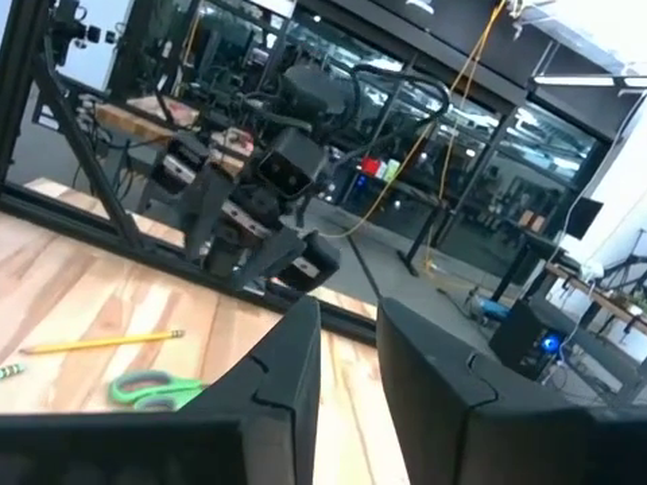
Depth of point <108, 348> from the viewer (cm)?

The camera is 48.6 cm from point <108, 348>.

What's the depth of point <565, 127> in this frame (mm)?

Close to 4724 mm.

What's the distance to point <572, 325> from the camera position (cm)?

Depth: 335.7 cm.

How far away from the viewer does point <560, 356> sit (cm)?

Close to 327.1 cm.

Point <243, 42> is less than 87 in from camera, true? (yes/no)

No.

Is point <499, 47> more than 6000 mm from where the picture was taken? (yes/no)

No.

